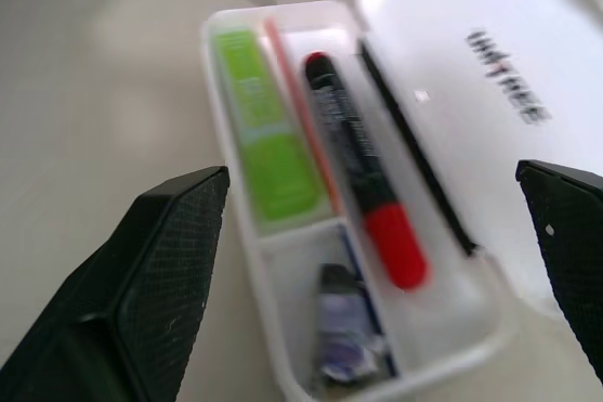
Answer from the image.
If motion from the lime-green marker at (x=285, y=185)'s position to the red marker at (x=385, y=220)'s position continued one more equal step, would it end up to the right or left of the red marker at (x=385, y=220)?
Answer:
right
If the picture were rotated 90 degrees to the right, would the red marker at (x=385, y=220) sit below or above the lime-green marker at (x=285, y=185)?
Answer:
below
